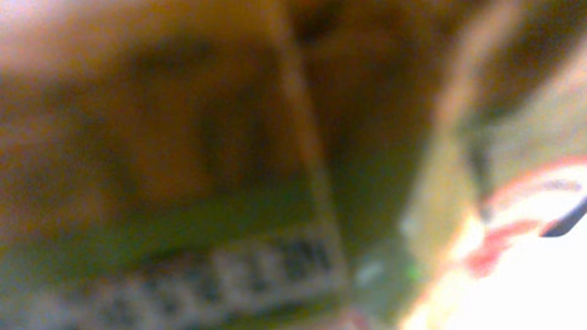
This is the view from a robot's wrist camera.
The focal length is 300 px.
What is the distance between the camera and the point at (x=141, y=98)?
5.3 cm.
